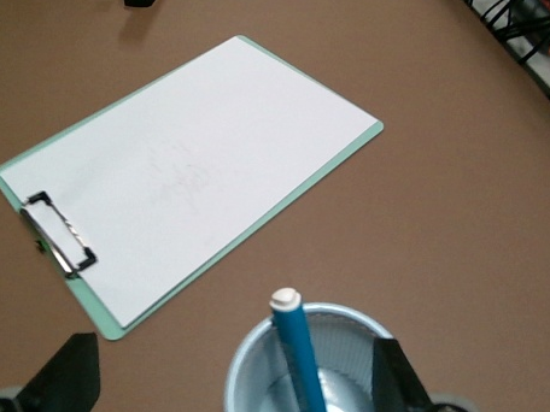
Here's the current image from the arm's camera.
For the fingers to point straight at the blue marker @ (303, 388), how much horizontal and vertical travel is needed? A rough figure will do.
=> 3 cm right, then 5 cm down
how much further does the gripper need to advance to be level with the blue marker @ (303, 388)
A rough figure will do.
=> 6 cm
